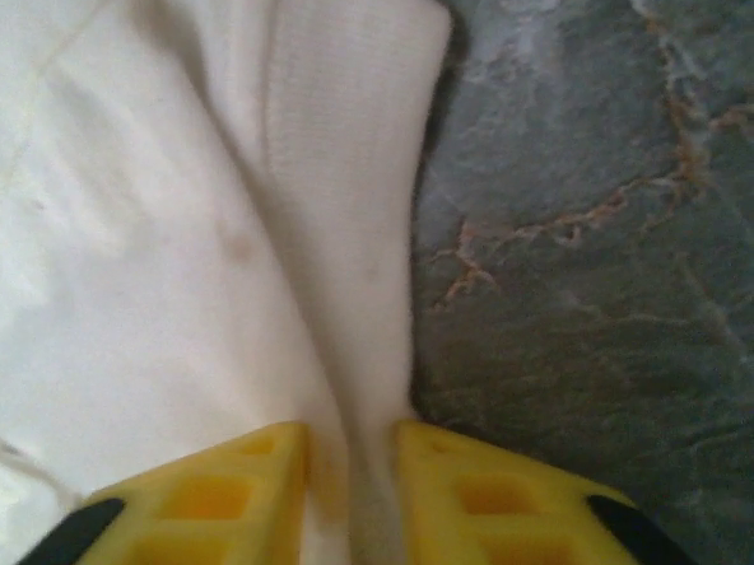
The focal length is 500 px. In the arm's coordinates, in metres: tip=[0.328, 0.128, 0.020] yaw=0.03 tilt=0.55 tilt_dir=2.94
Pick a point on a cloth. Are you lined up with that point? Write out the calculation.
Cloth: at (181, 136)
Where the gripper would land: (354, 442)
Error right in the picture: about -0.035 m
Error up in the picture: about 0.055 m
Picture right, in the arm's axes = (cos(yaw), sin(yaw)) = (cos(0.03), sin(0.03)) = (1.000, 0.030)
Picture up, in the arm's axes = (-sin(yaw), cos(yaw)) = (-0.030, 1.000)
Move = error right * picture right + error up * picture up = -0.035 * (1.000, 0.030) + 0.055 * (-0.030, 1.000) = (-0.037, 0.054) m
Target = tip + move = (0.328, 0.128) + (-0.037, 0.054) = (0.291, 0.182) m
Length of the move = sqrt((-0.037)^2 + 0.054^2) = 0.065 m
Lined up (within 0.02 m)? 0.065 >= 0.02, so no
